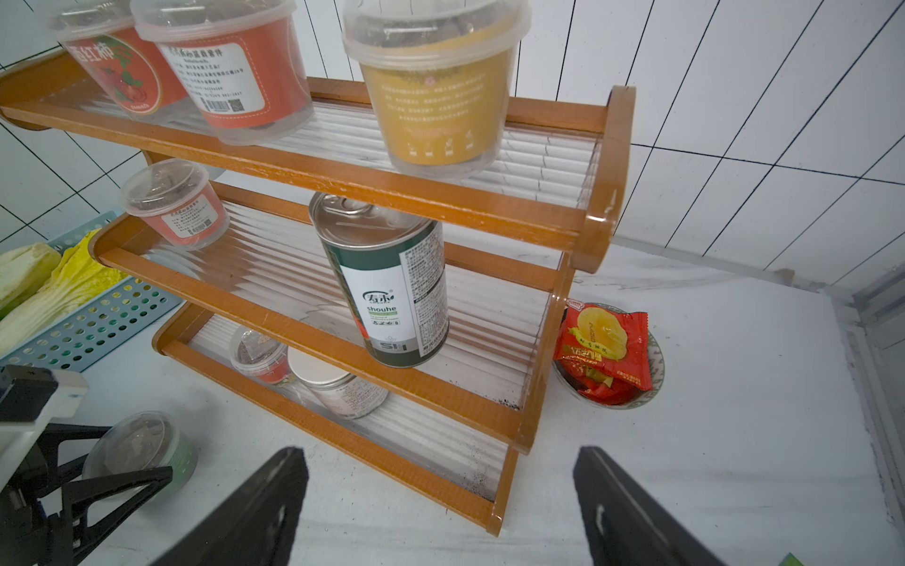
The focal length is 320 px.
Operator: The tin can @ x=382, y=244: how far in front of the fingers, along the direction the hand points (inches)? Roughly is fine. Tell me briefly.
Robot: The approach-axis offset between the TCP and the tin can @ x=382, y=244 is 4in.
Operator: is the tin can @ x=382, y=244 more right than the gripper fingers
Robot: no
